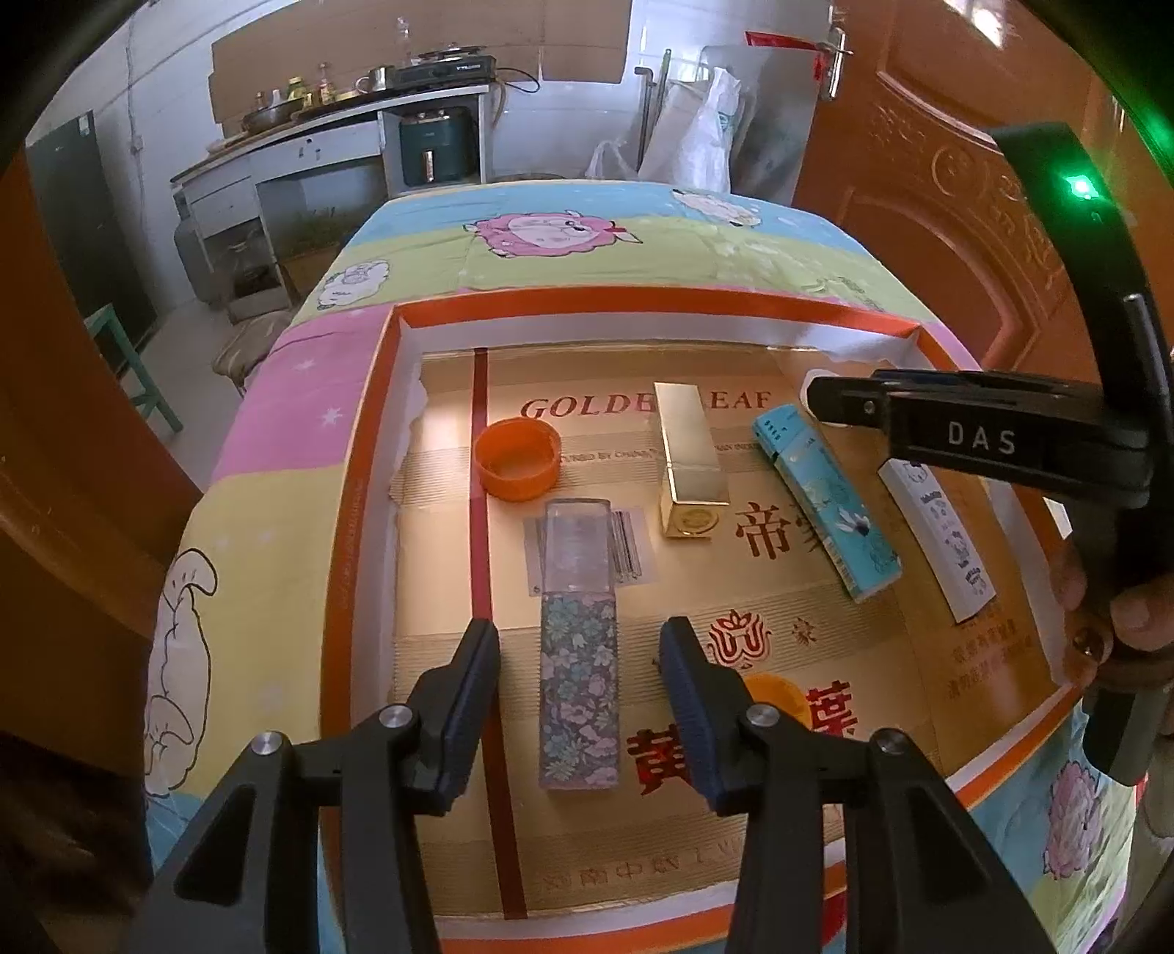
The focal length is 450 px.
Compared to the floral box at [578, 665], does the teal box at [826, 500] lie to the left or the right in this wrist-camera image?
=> Right.
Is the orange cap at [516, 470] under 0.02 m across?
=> No.
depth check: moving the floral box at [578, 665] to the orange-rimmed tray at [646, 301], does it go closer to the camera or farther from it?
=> Farther.
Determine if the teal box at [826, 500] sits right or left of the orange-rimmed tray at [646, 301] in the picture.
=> Right.
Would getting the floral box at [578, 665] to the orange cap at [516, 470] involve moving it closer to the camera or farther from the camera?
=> Farther.
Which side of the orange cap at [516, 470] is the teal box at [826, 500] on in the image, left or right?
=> Right.
